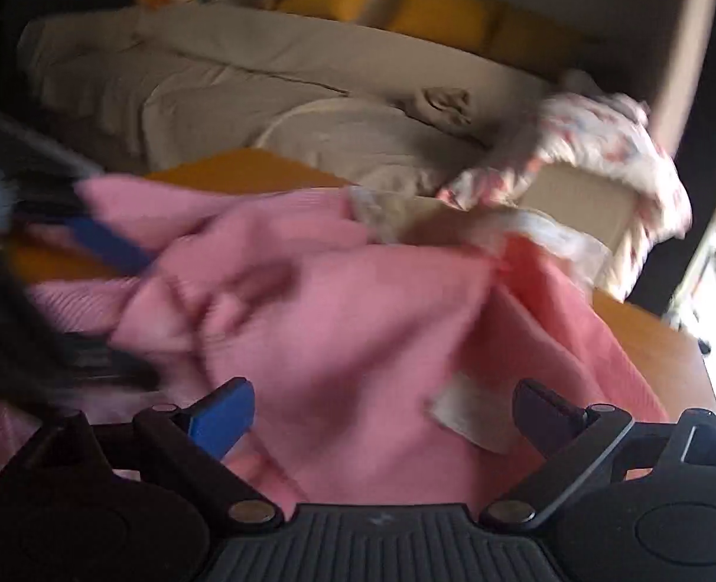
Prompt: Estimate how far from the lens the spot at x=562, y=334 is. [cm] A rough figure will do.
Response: 25 cm

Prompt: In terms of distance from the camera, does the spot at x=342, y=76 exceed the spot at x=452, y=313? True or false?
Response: true

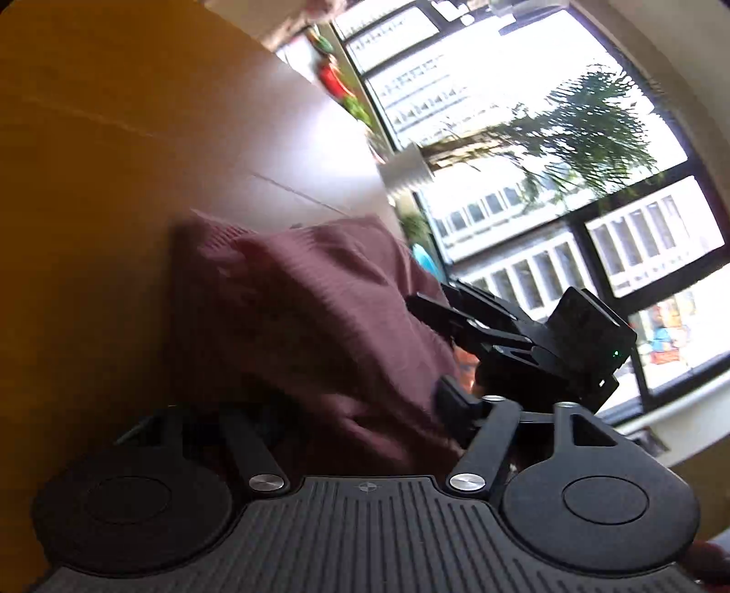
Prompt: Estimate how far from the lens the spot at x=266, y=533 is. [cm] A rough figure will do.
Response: 5 cm

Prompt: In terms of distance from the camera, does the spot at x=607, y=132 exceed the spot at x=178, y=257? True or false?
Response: true

